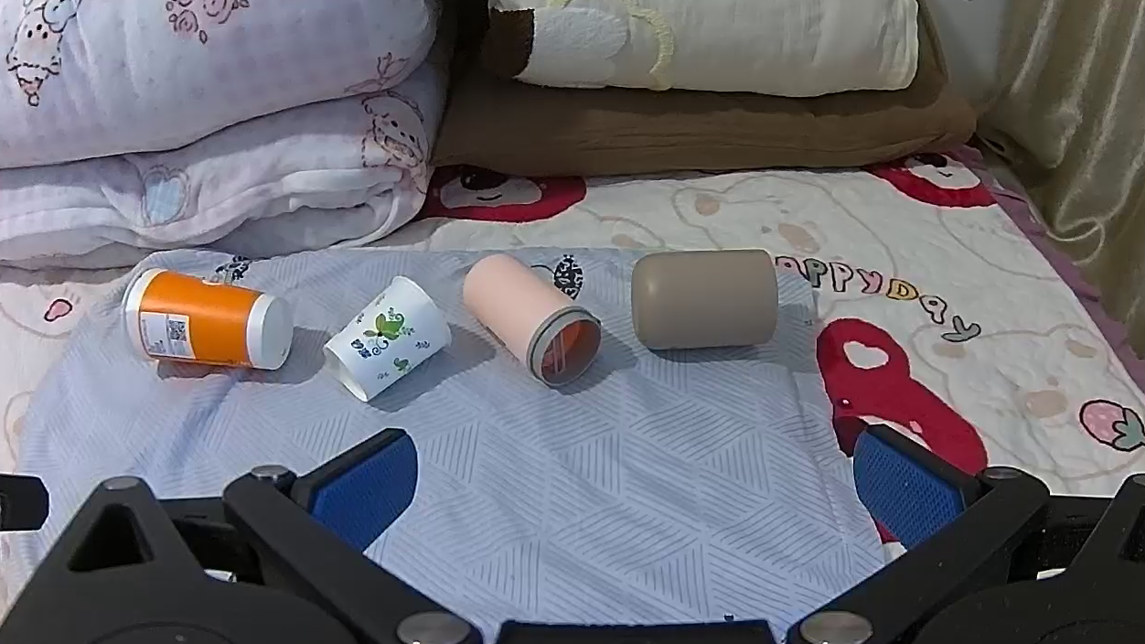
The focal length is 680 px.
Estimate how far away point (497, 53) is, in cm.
68.0
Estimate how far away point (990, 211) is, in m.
0.766
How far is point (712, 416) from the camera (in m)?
0.498
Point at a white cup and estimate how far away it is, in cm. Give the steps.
Pixel: (401, 327)
Opposite edges: (360, 312), (413, 369)
Apparent span = sqrt((413 - 360)**2 + (369 - 312)**2) = 78 px
Actual span ~ 5.8 cm
Depth = focal length * actual span / apparent span = 680 * 5.8 / 78 = 50.6 cm
